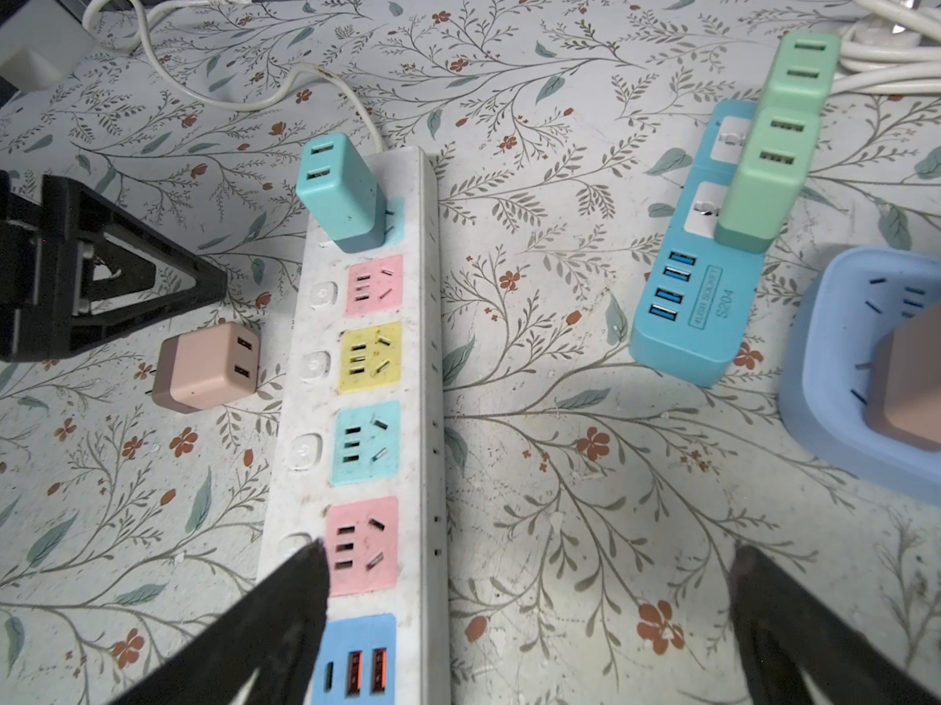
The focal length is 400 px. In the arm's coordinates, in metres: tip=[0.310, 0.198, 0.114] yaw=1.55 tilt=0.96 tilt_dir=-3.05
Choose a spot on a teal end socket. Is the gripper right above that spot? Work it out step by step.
Teal end socket: pixel (341, 194)
Where the gripper would land: (561, 565)
Offset right in the picture ~ -0.097 m
Offset up in the picture ~ 0.156 m
Picture right, in the arm's axes = (cos(yaw), sin(yaw)) = (cos(1.55), sin(1.55)) = (0.021, 1.000)
Picture up, in the arm's axes = (-sin(yaw), cos(yaw)) = (-1.000, 0.021)
Move = offset right * picture right + offset up * picture up = -0.097 * (0.021, 1.000) + 0.156 * (-1.000, 0.021) = (-0.158, -0.094) m
New position = tip + move = (0.310, 0.198) + (-0.158, -0.094) = (0.152, 0.104) m
Distance to move = sqrt((-0.158)**2 + (-0.094)**2) = 0.184 m
Lined up (within 0.02 m)? 0.184 >= 0.02, so no
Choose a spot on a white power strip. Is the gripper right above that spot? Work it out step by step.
White power strip: pixel (356, 478)
Where the gripper would land: (561, 565)
Offset right in the picture ~ -0.091 m
Offset up in the picture ~ 0.034 m
Picture right, in the arm's axes = (cos(yaw), sin(yaw)) = (cos(1.55), sin(1.55)) = (0.021, 1.000)
Picture up, in the arm's axes = (-sin(yaw), cos(yaw)) = (-1.000, 0.021)
Move = offset right * picture right + offset up * picture up = -0.091 * (0.021, 1.000) + 0.034 * (-1.000, 0.021) = (-0.036, -0.090) m
New position = tip + move = (0.310, 0.198) + (-0.036, -0.090) = (0.274, 0.108) m
Distance to move = sqrt((-0.036)**2 + (-0.090)**2) = 0.097 m
Lined up (within 0.02 m)? 0.097 >= 0.02, so no
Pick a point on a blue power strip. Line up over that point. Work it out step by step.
Blue power strip: pixel (692, 311)
Where the gripper would land: (561, 565)
Offset right in the picture ~ 0.070 m
Offset up in the picture ~ 0.100 m
Picture right, in the arm's axes = (cos(yaw), sin(yaw)) = (cos(1.55), sin(1.55)) = (0.021, 1.000)
Picture up, in the arm's axes = (-sin(yaw), cos(yaw)) = (-1.000, 0.021)
Move = offset right * picture right + offset up * picture up = 0.070 * (0.021, 1.000) + 0.100 * (-1.000, 0.021) = (-0.099, 0.072) m
New position = tip + move = (0.310, 0.198) + (-0.099, 0.072) = (0.211, 0.270) m
Distance to move = sqrt((-0.099)**2 + 0.072**2) = 0.122 m
Already lined up (within 0.02 m)? 0.122 >= 0.02, so no
